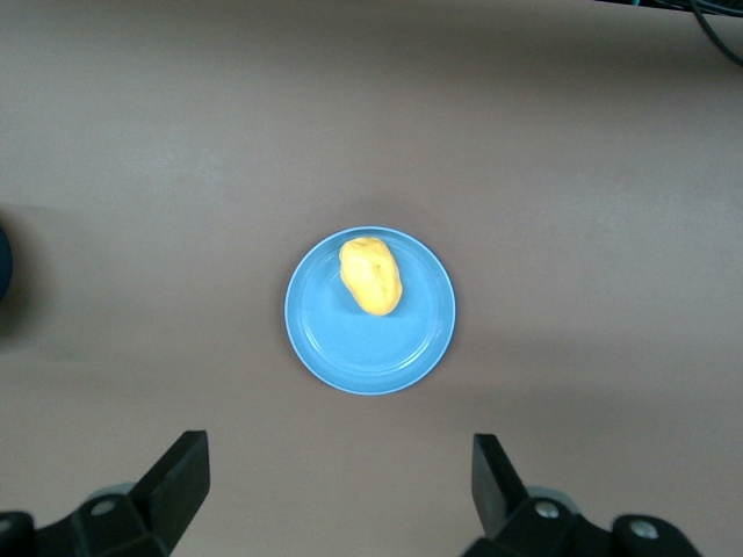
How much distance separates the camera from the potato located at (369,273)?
About 487 millimeters.

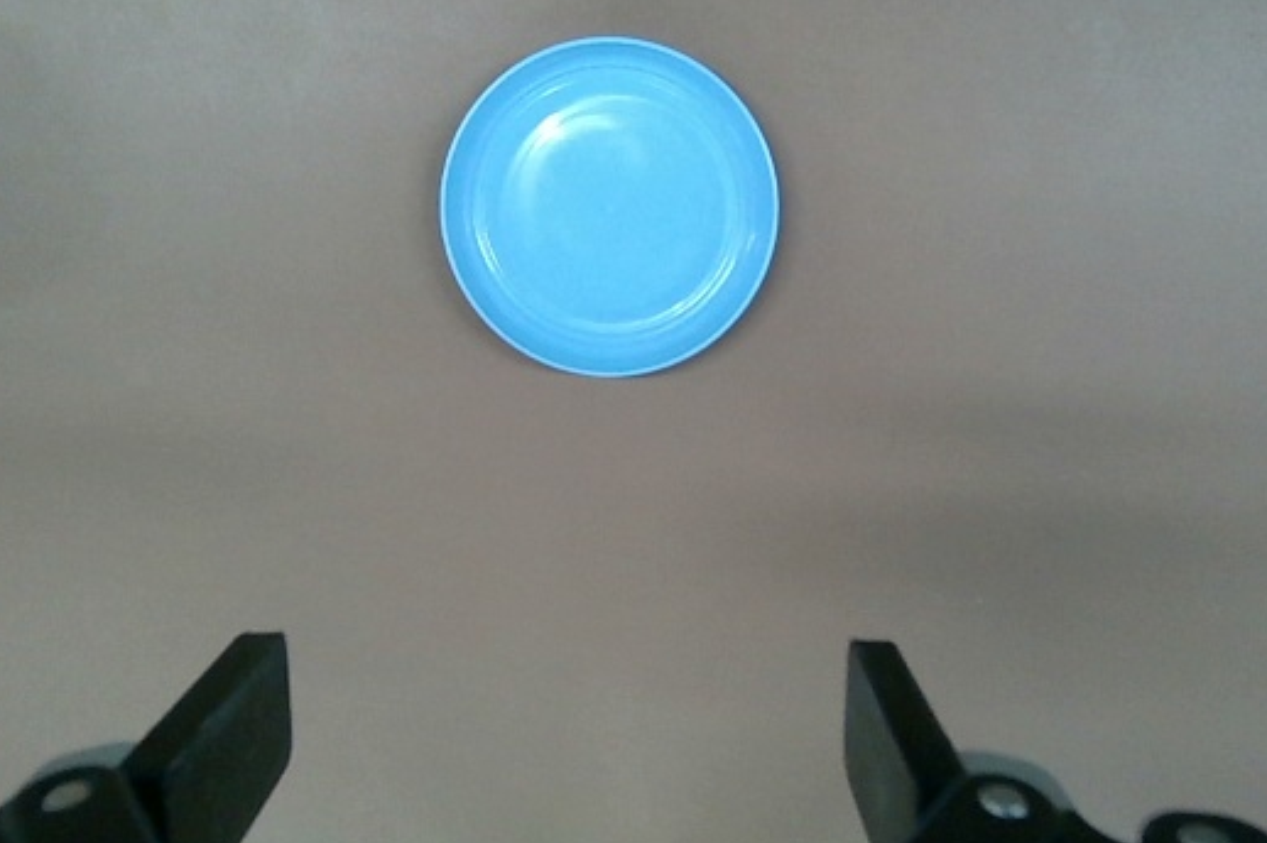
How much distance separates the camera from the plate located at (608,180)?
About 569 millimeters.

